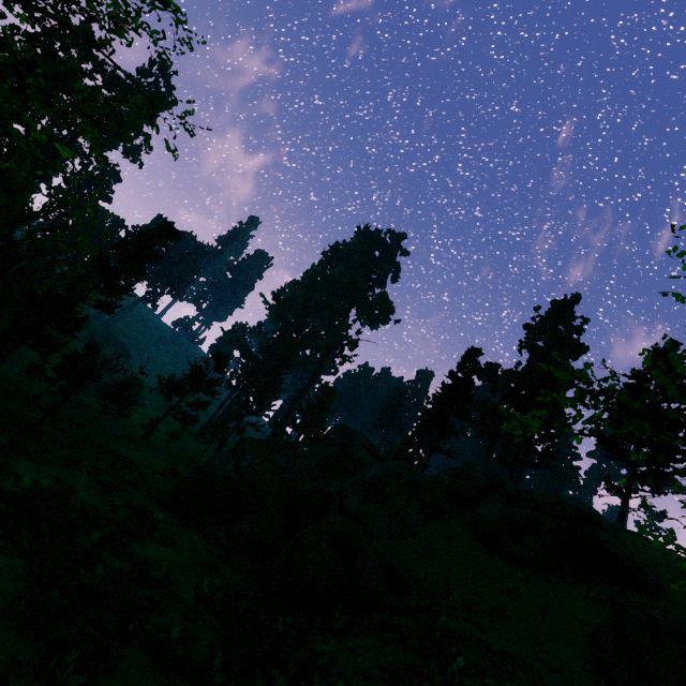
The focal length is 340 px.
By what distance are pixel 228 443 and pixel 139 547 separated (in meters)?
62.5

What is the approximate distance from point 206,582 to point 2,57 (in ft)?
55.9

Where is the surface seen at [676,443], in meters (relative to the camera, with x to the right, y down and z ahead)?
(3.93, 1.18, 4.04)

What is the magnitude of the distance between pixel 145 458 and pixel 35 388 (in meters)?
25.6

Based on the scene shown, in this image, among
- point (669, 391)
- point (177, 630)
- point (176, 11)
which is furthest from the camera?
point (176, 11)

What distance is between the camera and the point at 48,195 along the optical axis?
2918 inches

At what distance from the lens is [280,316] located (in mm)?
79312

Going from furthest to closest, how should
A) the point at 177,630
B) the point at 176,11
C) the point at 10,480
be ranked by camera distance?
1. the point at 176,11
2. the point at 10,480
3. the point at 177,630

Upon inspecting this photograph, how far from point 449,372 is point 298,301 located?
40.4m

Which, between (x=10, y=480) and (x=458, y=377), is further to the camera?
(x=458, y=377)

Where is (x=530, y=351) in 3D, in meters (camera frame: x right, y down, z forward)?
(29.40, 1.26, 53.91)

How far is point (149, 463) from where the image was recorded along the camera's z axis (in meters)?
25.2

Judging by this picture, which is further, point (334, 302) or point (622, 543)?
point (334, 302)

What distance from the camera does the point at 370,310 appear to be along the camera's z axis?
68.9 m

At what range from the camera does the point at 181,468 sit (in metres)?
29.8

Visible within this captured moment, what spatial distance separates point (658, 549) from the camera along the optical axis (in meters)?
18.1

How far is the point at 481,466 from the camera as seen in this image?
81.5 feet

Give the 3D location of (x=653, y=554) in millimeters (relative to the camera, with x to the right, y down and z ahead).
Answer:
(15677, 10695, 17328)

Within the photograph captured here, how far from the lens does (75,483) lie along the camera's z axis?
13.1 m

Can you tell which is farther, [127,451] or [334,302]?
[334,302]

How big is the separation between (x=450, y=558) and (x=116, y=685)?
17834 mm

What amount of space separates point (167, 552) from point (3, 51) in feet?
56.3

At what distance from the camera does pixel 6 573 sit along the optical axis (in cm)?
648
